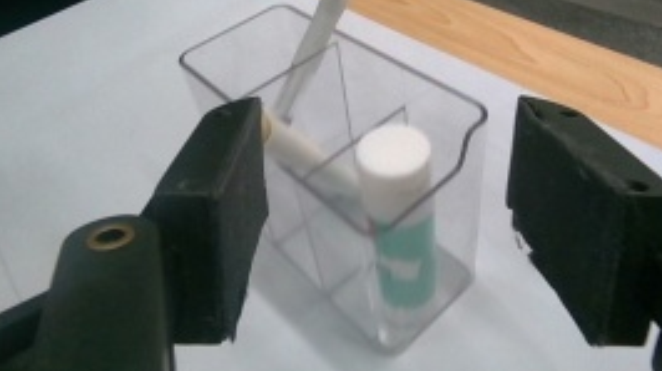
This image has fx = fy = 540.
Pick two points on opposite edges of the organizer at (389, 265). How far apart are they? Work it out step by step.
True size: about 15.6 cm
Edge pixels: (231, 28), (474, 271)
Size in pixels = sqrt((474 - 231)^2 + (271 - 28)^2) = 344 px
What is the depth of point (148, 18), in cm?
48.5
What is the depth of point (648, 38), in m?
1.357
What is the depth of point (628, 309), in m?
0.074
